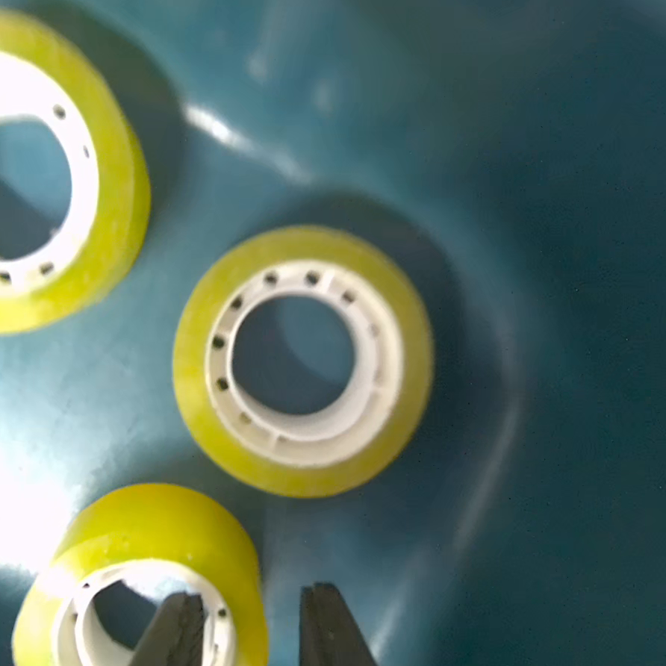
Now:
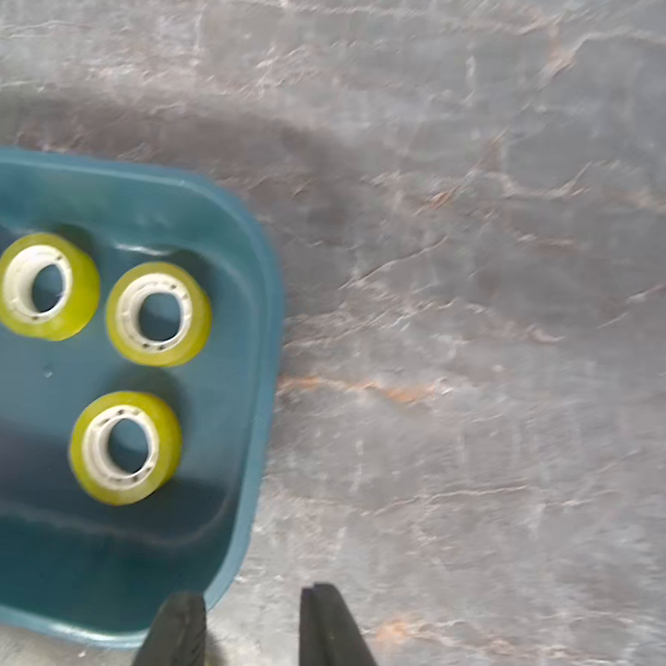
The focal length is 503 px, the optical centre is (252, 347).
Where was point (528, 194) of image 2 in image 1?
out of view
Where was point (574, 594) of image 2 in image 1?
out of view
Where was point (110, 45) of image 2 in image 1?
out of view
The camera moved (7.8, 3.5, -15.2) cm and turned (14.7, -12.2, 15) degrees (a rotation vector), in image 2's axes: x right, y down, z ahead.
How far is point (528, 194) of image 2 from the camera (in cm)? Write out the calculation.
In image 1: out of view, so can't triangulate
Estimated depth ≈ 23.5 cm
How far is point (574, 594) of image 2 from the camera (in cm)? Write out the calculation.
In image 1: out of view, so can't triangulate
Estimated depth ≈ 21.8 cm
